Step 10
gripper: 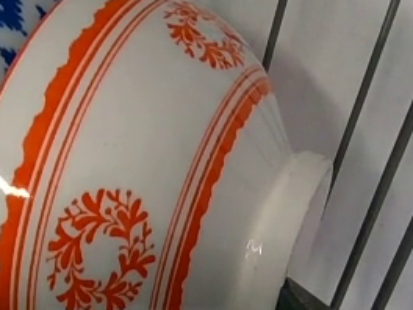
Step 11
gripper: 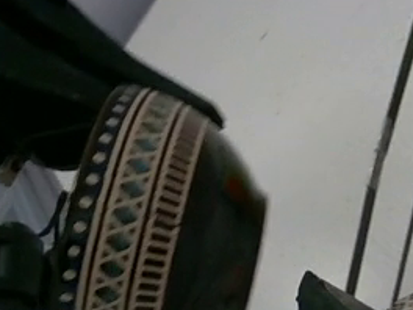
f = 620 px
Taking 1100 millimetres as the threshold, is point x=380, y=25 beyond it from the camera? no
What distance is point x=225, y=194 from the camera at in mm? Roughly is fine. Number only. 203
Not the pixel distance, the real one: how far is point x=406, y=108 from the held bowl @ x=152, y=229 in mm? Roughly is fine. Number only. 380
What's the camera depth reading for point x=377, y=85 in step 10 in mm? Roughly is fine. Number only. 210
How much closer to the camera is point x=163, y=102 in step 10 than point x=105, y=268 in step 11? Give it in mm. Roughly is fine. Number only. 58
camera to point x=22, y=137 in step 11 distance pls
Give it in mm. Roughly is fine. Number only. 247
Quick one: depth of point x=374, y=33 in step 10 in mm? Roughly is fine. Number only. 205
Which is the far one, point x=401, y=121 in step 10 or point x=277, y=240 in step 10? point x=401, y=121 in step 10
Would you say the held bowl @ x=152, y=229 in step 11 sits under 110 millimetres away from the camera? no
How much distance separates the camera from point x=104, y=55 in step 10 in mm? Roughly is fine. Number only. 119
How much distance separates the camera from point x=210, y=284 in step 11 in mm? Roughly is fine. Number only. 196
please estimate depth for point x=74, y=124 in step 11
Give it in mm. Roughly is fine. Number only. 242
